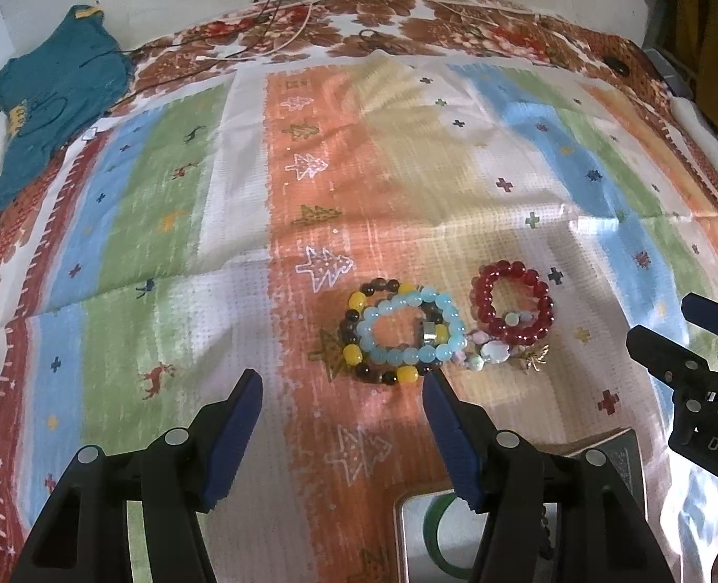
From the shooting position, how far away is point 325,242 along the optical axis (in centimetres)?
24.4

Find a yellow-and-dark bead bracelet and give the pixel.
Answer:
(363,338)

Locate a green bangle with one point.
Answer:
[434, 537]

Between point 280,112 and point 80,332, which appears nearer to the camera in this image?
point 80,332

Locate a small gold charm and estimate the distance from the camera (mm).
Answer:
[533,362], 205 mm

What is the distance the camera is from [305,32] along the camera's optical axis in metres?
0.50

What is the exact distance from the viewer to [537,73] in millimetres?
468

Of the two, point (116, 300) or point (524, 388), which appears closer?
point (524, 388)

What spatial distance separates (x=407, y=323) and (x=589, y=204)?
25.0 centimetres

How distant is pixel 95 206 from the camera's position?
0.29 m

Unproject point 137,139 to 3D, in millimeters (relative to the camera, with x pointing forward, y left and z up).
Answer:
(357, 325, 229)

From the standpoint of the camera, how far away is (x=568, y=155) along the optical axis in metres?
0.32

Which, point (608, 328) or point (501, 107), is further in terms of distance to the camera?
point (501, 107)

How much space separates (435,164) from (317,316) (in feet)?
0.64

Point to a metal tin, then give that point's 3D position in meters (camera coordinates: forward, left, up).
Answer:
[404, 553], at (0.139, -0.028, -0.149)

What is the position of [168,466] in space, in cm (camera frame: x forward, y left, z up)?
(5.9, 4.5, -4.2)

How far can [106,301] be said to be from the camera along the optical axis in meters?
0.22

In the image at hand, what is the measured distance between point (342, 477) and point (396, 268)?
6.04 inches

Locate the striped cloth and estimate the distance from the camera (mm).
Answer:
[242,243], 251 mm

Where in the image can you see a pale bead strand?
[491, 354]

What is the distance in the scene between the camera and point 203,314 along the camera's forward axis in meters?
0.22

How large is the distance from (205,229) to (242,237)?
3.9cm

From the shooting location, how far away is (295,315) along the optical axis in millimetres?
222
